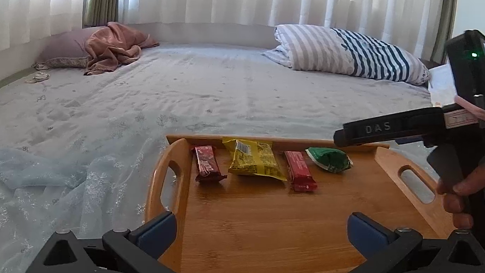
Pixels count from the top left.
Prompt: After a quarter turn clockwise, is the dark red bar below or above the green packet at x=329, y=158?
Response: above

Prompt: If the dark red bar slid steadily rightward across the picture while the green packet at x=329, y=158 stayed put, would their side-to-side gap shrink at first?
Response: yes

